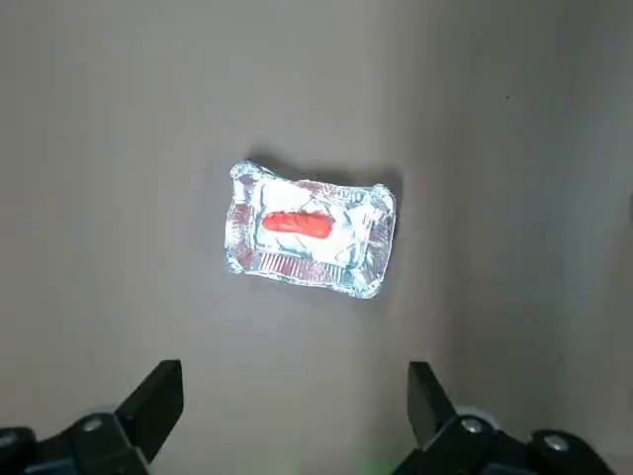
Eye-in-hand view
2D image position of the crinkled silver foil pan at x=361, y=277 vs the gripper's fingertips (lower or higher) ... higher
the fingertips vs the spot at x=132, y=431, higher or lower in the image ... higher
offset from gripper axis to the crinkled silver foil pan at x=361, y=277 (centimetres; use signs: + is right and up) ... 6.2, -4.5
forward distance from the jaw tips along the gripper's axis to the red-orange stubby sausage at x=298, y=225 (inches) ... 14.9
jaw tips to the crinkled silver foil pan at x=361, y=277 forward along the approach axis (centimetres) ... 37.5
